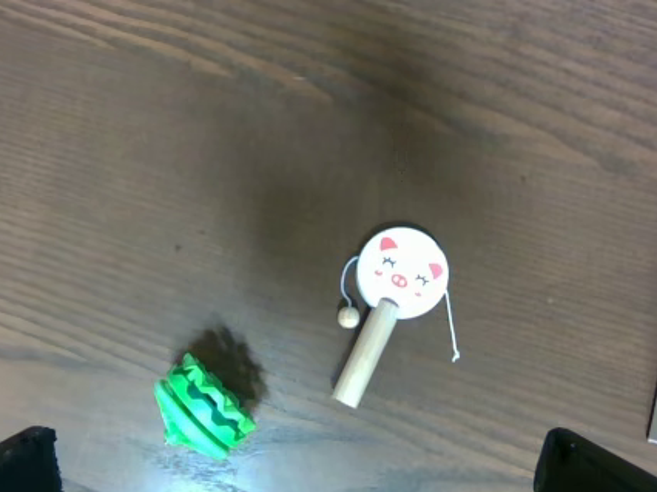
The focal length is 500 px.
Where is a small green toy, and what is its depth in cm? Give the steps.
Pixel: (210, 424)
Endpoints: (162, 381), (230, 448)
Span in the image = √((230 - 162)² + (448 - 381)²) = 95 px
Actual span ≈ 4.6 cm
Distance from the camera = focal length × actual span / span in the image = 500 × 4.6 / 95 = 24.2 cm
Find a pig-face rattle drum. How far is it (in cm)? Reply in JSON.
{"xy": [401, 262], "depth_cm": 27.5}
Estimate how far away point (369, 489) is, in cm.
27.3
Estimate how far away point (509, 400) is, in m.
0.278
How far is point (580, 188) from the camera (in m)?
0.290
